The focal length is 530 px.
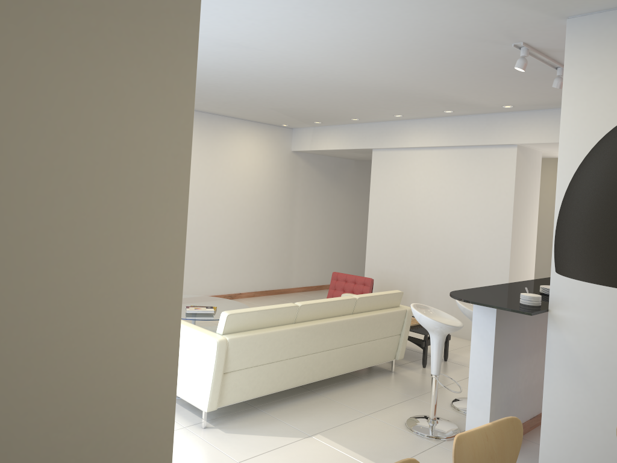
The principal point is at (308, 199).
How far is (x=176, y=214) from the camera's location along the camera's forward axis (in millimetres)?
2045

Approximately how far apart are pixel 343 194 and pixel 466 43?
7175mm

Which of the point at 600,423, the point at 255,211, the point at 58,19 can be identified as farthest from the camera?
the point at 255,211

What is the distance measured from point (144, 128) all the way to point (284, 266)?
849 centimetres

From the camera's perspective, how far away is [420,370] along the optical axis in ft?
19.8

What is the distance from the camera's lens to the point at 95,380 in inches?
73.0

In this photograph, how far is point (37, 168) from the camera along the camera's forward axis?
169cm

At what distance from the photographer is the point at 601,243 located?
46.1 inches

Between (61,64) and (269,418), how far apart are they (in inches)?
141

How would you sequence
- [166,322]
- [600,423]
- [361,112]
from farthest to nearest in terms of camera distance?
[361,112]
[600,423]
[166,322]

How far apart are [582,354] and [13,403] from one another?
10.7 ft

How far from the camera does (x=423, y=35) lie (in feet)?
13.8

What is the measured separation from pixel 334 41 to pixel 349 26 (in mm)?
426

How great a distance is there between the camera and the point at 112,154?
186cm

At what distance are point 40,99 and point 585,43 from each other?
3325mm

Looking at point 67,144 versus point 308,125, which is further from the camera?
point 308,125

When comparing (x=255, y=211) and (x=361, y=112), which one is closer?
(x=361, y=112)

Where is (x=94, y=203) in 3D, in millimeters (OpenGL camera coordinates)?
(-732, -12, -1823)

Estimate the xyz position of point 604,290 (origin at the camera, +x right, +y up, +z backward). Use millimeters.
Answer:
(1873, -572, -3380)

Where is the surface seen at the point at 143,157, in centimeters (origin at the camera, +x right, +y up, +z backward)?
(-60, 16, -194)

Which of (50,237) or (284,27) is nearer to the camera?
(50,237)

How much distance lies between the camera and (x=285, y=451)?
12.8ft

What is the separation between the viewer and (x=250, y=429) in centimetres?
424
